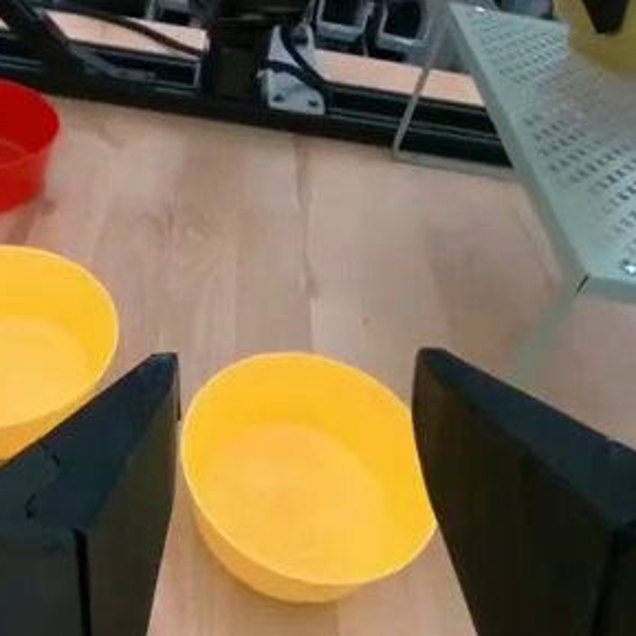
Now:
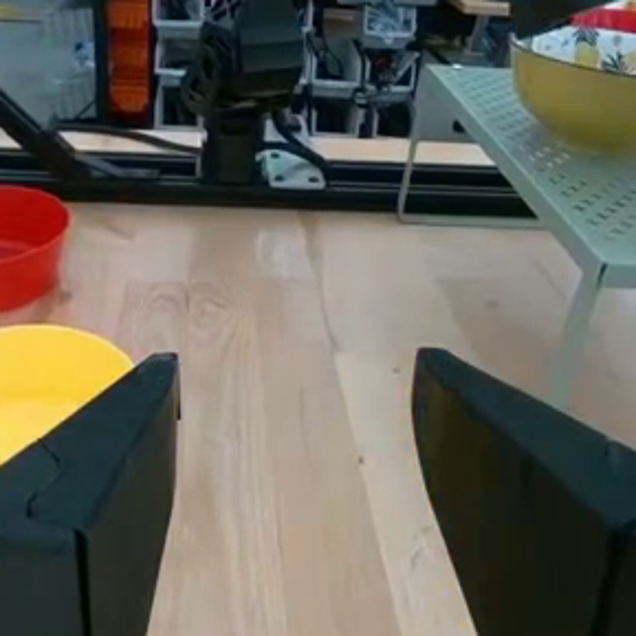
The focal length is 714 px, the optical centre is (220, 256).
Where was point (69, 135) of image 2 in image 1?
[63, 18]
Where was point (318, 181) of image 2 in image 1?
[317, 106]
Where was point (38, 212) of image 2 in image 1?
[26, 115]
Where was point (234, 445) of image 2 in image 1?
[201, 383]
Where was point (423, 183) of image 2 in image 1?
[422, 121]
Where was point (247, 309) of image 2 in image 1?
[230, 239]
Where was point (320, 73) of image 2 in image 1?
out of view
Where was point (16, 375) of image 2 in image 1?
out of view
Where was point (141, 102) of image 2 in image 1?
out of view
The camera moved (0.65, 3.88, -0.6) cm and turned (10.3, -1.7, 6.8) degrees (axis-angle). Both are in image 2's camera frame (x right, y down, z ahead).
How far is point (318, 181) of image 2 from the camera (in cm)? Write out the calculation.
In image 1: (317, 106)
Lens distortion: small
Without the rotation = (317, 106) rotated by (-10.3, 1.7, -6.8) degrees = (326, 224)
Disparity in y = 224 - 181 = 43 px
Pixels from centre = 224 - 256 = -32 px
Depth = (focal length * move down - pixels from centre * move ahead) / disparity = (714 * 3.88 - (-32) * (-0.6)) / 43 = (2770.32 - 19.2) / 43 = 2751.12 / 43 = 64.0 cm
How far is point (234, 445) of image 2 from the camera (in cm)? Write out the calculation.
In image 1: (201, 383)
Lens distortion: small
Without the rotation = (201, 383) rotated by (-10.3, 1.7, -6.8) degrees = (246, 521)
Disparity in y = 521 - 445 = 76 px
Pixels from centre = 521 - 256 = 265 px
Depth = (focal length * move down - pixels from centre * move ahead) / disparity = (714 * 3.88 - 265 * (-0.6)) / 76 = (2770.32 - (-159)) / 76 = 2929.32 / 76 = 38.5 cm
